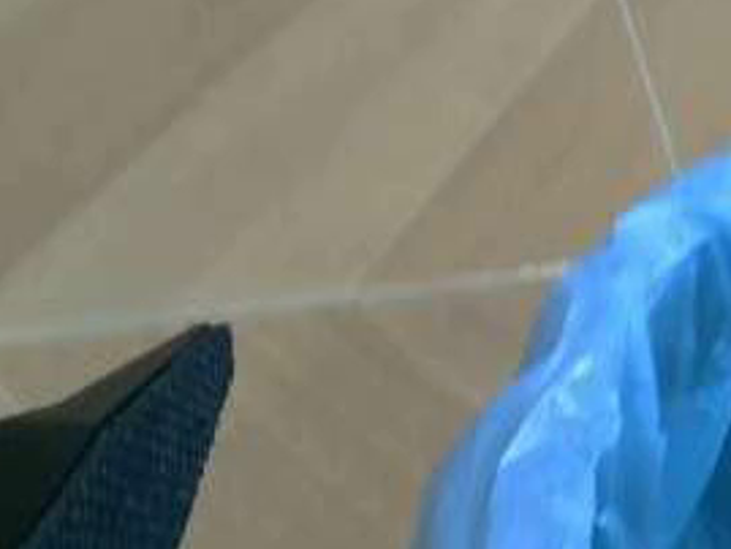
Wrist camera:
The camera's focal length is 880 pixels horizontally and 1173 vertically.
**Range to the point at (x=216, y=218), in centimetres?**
49.2 centimetres

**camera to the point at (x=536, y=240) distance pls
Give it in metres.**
0.477 metres

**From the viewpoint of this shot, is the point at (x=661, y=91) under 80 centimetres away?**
Yes

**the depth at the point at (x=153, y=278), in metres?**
0.472 metres

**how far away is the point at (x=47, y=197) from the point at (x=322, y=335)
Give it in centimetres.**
16.0 centimetres

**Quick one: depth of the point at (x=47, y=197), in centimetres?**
50.0 centimetres

